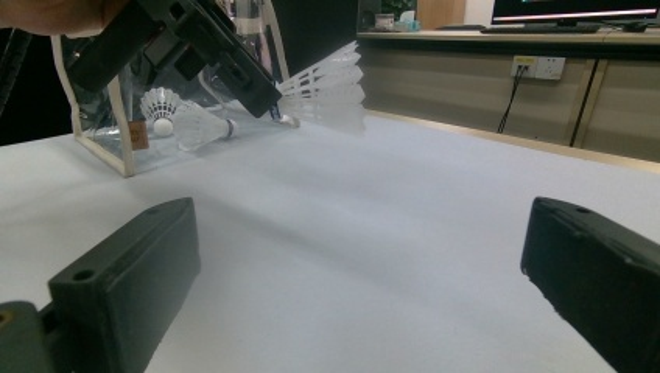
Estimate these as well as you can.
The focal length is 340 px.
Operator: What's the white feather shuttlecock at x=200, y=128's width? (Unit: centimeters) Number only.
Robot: 6.4
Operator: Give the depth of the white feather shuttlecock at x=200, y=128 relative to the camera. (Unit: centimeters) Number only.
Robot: 42.7
